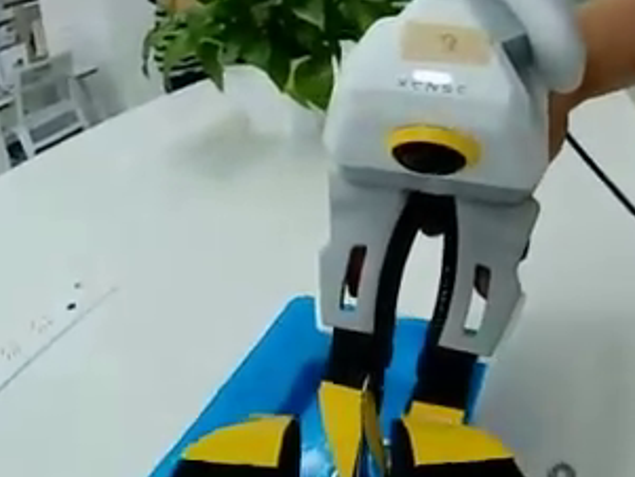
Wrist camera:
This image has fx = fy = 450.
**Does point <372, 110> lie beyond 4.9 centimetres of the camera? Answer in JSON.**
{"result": true}

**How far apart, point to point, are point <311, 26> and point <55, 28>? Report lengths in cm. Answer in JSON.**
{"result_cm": 323.3}

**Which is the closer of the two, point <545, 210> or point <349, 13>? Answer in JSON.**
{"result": "point <545, 210>"}

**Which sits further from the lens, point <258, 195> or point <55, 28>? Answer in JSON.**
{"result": "point <55, 28>"}

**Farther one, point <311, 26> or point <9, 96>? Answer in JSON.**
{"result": "point <9, 96>"}

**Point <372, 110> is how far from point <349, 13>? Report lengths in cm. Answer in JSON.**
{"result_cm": 51.5}

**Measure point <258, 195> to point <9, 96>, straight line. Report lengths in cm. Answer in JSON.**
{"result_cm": 242.0}

